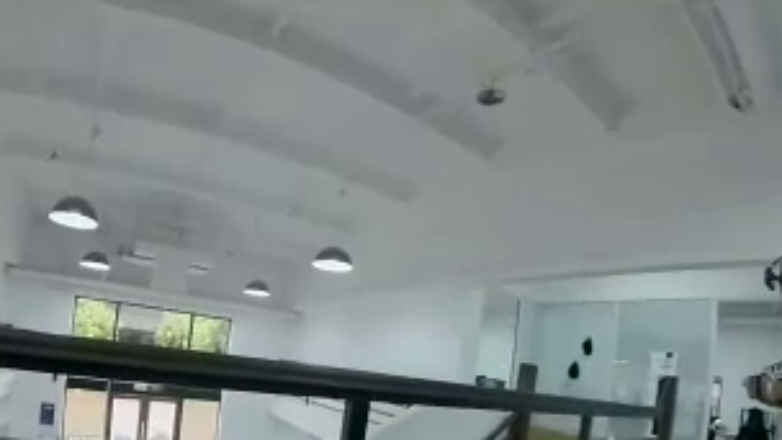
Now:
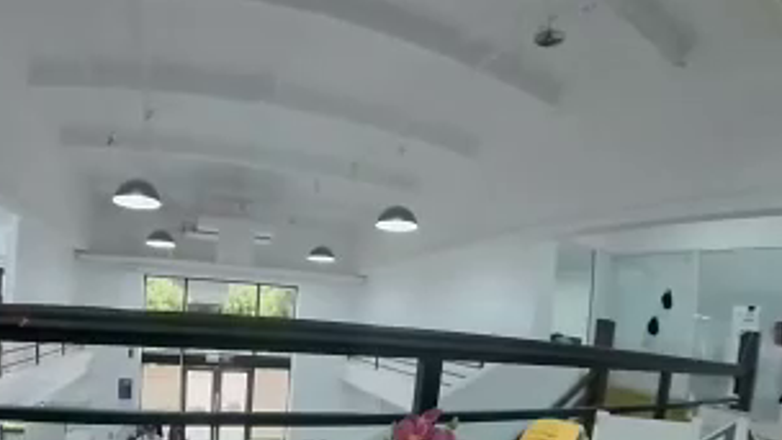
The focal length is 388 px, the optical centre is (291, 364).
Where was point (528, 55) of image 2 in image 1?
[469, 111]
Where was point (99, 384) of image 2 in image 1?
[19, 407]
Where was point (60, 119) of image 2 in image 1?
[6, 127]
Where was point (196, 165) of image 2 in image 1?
[139, 190]
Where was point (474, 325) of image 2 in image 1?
[403, 367]
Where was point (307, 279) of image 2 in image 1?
[241, 312]
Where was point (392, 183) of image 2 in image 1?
[330, 224]
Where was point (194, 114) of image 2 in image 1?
[142, 138]
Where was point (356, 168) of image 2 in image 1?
[297, 207]
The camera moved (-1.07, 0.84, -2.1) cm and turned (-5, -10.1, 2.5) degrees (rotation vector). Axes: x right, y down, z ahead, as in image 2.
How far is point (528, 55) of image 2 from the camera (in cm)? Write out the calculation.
Match in image 1: (469, 111)
Lens distortion: too large to triangulate
Depth by eye ≈ 271.0 cm
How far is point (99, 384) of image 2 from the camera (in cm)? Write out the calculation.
Match in image 1: (19, 407)
Lens distortion: too large to triangulate
Depth by eye ≈ 710.1 cm
